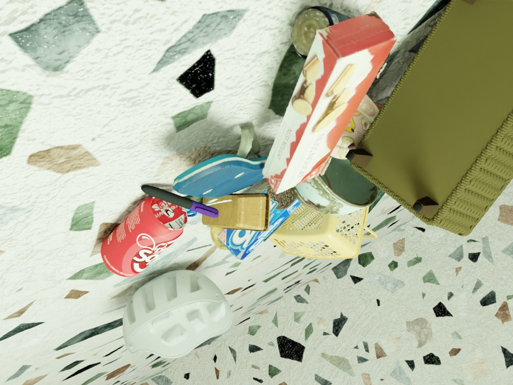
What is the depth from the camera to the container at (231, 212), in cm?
85.1
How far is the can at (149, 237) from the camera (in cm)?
77.1
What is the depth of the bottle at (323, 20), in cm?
58.7
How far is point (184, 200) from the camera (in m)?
0.74
